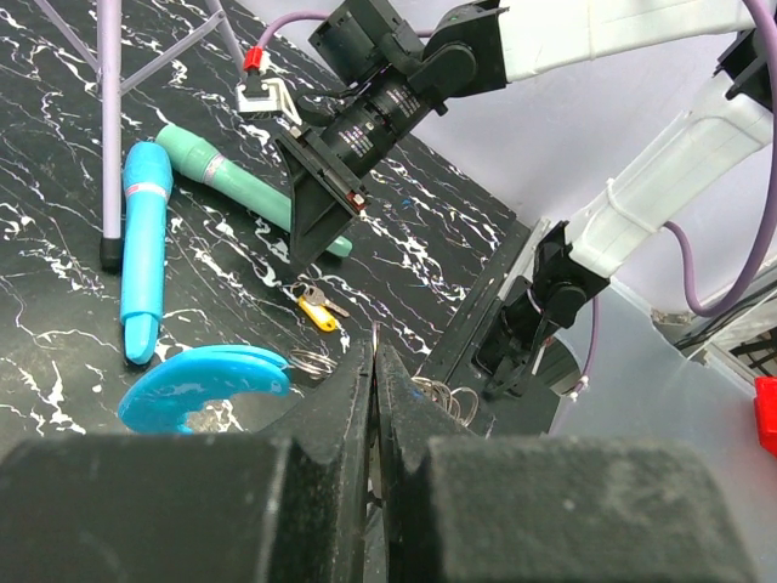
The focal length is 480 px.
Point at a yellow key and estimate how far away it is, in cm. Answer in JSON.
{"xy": [319, 315], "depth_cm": 48.5}
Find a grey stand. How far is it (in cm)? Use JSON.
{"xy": [106, 66], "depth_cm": 37.1}
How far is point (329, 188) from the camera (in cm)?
40.5
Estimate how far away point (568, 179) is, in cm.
76.2
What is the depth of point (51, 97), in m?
0.511
